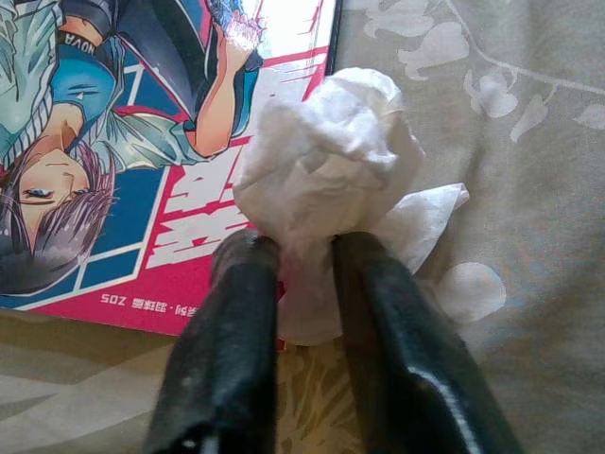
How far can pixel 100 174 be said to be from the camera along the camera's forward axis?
13.4 centimetres

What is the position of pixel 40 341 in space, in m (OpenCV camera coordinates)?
(-0.094, 0.041, 0.135)

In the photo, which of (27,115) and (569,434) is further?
(27,115)

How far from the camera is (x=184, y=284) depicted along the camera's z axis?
0.122 meters

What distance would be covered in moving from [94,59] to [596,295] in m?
0.193

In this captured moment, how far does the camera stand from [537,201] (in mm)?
125

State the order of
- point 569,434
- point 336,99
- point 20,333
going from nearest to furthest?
point 336,99, point 569,434, point 20,333

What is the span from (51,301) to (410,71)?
0.497 ft

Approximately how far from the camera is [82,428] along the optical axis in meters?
0.137

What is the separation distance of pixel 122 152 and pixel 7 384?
94mm

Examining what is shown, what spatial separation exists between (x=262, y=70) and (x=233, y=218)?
0.192 feet

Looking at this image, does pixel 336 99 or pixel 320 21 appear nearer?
pixel 336 99

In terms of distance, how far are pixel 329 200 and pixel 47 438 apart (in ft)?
0.453

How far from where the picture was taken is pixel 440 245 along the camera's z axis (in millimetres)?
126

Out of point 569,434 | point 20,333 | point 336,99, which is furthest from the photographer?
point 20,333

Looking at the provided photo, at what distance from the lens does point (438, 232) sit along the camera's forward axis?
0.126 m

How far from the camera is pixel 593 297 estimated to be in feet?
0.380

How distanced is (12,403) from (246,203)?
4.76 inches

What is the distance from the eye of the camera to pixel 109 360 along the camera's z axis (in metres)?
0.133

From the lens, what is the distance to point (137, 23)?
0.486ft

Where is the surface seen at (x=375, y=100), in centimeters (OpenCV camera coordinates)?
(1.7, -2.9, 8.8)

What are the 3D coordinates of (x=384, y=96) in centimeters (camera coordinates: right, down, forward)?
(1.9, -3.0, 8.9)
